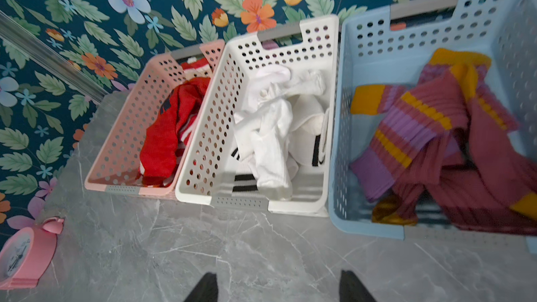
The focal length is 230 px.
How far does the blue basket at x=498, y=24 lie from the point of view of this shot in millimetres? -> 286 millimetres.
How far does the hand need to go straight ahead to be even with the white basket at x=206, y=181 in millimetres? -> 244 millimetres.
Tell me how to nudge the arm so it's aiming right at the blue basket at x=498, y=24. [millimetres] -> Right by 285 millimetres, up by 98 millimetres.
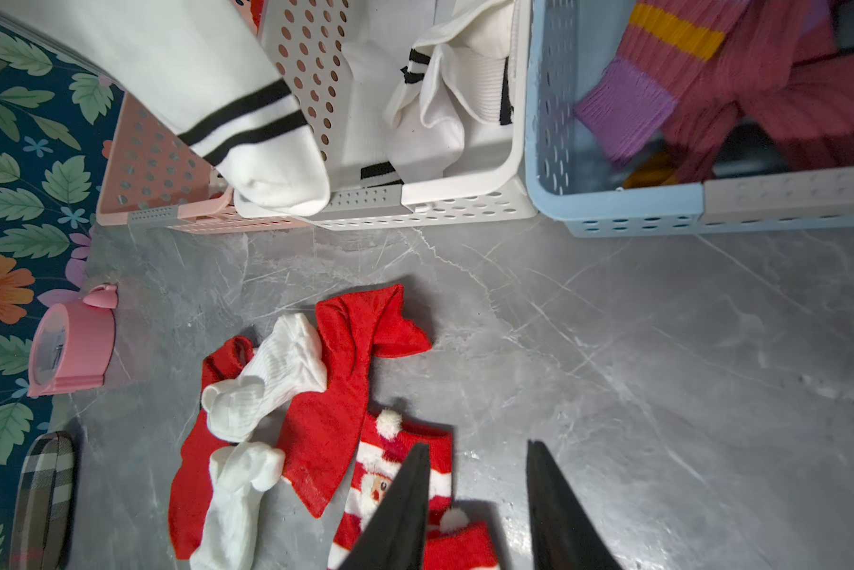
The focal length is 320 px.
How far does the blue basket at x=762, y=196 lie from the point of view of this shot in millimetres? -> 108 millimetres.
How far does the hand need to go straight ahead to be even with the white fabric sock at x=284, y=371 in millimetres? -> 137 millimetres.
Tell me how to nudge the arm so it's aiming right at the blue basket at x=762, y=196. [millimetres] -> Right by 99 millimetres, up by 62 millimetres.
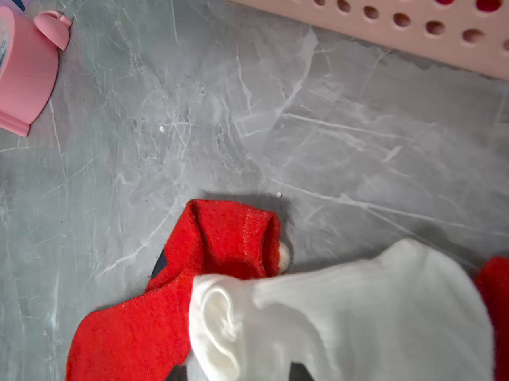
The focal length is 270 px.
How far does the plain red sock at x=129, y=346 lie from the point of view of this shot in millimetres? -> 170 millimetres.
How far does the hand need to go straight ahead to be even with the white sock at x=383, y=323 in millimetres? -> 18 millimetres.
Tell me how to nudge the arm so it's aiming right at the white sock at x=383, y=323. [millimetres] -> Right by 61 millimetres, up by 8 millimetres.
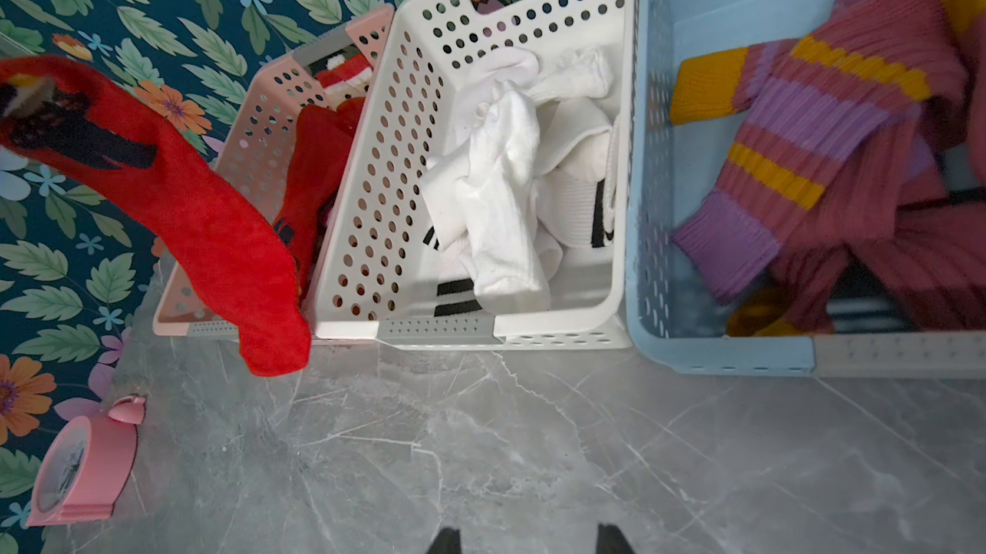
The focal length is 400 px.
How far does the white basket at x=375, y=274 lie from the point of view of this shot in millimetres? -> 312 millimetres.
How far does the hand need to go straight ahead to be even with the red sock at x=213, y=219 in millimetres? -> 158 millimetres.
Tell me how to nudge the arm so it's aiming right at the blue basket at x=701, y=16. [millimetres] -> Right by 139 millimetres, up by 149 millimetres.
